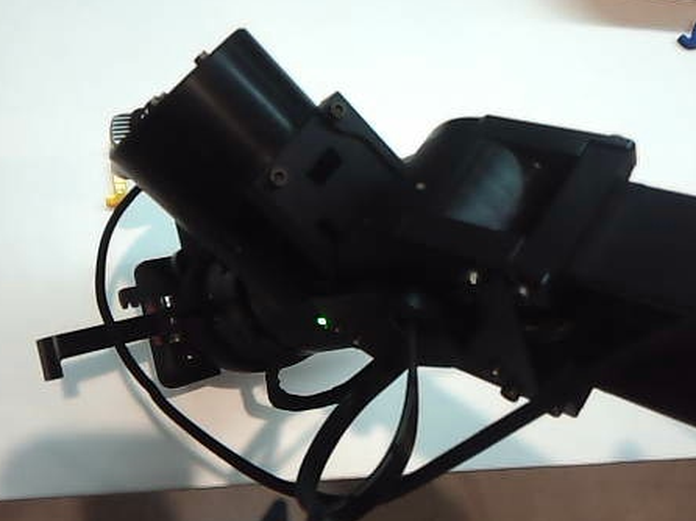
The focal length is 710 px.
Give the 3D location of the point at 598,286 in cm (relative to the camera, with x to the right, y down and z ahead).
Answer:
(5.7, 0.6, 16.1)

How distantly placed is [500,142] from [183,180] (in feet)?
0.32

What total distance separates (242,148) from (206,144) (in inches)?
0.42

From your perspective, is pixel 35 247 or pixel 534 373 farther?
pixel 35 247

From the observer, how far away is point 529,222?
0.596ft

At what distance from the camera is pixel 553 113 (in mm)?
510

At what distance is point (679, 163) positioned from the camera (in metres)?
0.52

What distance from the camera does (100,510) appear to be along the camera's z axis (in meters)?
1.04

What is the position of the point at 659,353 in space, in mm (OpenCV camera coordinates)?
(70, 21, 159)

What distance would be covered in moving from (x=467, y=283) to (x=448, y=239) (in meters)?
0.01

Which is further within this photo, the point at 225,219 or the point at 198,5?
the point at 198,5

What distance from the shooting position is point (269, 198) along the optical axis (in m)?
0.22

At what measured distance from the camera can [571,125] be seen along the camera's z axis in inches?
20.05

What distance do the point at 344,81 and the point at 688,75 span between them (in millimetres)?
274

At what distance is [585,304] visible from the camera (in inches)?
6.47

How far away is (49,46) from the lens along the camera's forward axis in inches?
18.04

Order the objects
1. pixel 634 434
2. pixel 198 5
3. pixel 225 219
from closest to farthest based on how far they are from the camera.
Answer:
pixel 225 219 < pixel 634 434 < pixel 198 5

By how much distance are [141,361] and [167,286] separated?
86 mm

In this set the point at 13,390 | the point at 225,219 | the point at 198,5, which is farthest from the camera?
the point at 198,5

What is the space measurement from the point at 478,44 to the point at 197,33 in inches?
7.95

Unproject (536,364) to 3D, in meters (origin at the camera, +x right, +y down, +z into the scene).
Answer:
(0.046, 0.026, 0.174)

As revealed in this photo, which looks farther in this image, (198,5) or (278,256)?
(198,5)

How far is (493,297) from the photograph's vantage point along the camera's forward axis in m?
0.17
